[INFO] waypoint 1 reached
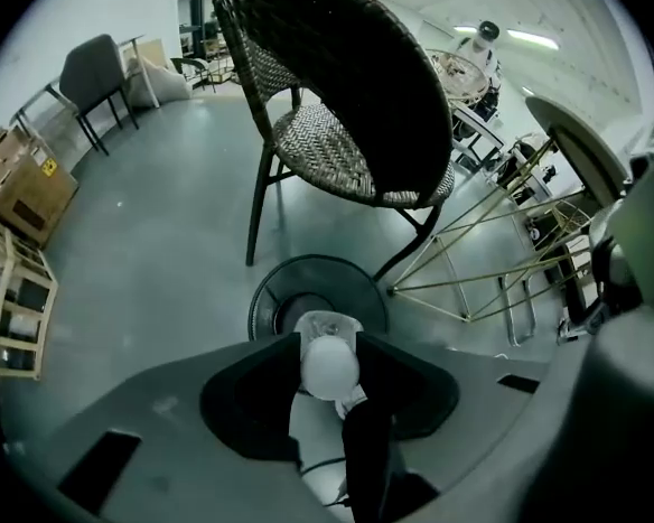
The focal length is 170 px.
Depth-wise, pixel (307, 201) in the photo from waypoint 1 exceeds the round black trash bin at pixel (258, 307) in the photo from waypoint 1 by 0.40 metres.
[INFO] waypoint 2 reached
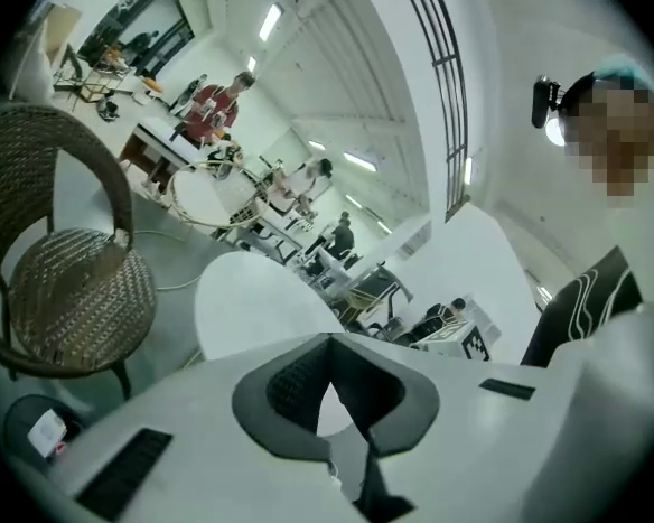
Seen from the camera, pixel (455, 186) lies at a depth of 2.75 metres.
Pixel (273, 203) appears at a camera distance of 1.92 metres.
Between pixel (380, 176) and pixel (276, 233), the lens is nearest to pixel (276, 233).
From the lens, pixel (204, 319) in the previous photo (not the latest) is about 0.43 metres away.
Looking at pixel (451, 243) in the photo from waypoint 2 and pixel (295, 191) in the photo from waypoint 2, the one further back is pixel (451, 243) in the photo from waypoint 2.
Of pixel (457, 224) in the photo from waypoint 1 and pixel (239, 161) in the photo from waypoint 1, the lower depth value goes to pixel (239, 161) in the photo from waypoint 1.
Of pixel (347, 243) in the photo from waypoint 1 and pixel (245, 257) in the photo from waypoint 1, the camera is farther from pixel (347, 243) in the photo from waypoint 1.
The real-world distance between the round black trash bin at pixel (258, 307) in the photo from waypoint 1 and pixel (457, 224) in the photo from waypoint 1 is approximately 1.11 metres.
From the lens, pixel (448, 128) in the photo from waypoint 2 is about 1.73 metres away.
